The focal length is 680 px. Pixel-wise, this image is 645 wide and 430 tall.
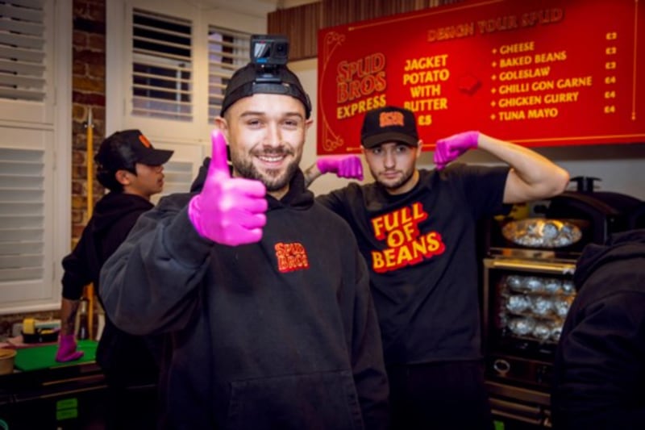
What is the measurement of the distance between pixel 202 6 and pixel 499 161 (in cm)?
219

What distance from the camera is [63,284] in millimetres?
3143

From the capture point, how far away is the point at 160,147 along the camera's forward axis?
432 centimetres

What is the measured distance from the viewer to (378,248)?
275 centimetres

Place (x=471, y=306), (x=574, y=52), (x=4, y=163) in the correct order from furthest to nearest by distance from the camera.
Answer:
(x=4, y=163) > (x=574, y=52) > (x=471, y=306)

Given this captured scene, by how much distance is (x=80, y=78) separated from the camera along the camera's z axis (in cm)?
398

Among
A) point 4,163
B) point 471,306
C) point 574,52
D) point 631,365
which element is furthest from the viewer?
point 4,163

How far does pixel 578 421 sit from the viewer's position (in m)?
1.60

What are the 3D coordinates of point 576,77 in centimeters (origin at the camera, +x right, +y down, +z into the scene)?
(118, -63, 313)

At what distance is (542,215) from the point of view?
3.55 meters

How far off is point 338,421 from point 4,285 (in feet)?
9.06

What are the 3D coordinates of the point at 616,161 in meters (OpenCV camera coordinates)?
(1.46, -0.27, 3.38)

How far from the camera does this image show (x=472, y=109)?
3.51 m

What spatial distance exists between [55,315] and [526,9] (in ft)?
10.1

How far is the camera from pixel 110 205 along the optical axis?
291cm

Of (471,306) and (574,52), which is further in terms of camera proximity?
(574,52)

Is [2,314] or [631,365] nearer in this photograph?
[631,365]

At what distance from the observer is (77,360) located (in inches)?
128

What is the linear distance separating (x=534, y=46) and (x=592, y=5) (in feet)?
1.02

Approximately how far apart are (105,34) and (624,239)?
3.29 metres

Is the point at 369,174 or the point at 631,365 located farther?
the point at 369,174

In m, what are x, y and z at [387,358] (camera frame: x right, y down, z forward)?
(0.25, 0.56, 2.63)

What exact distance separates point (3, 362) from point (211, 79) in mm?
2354
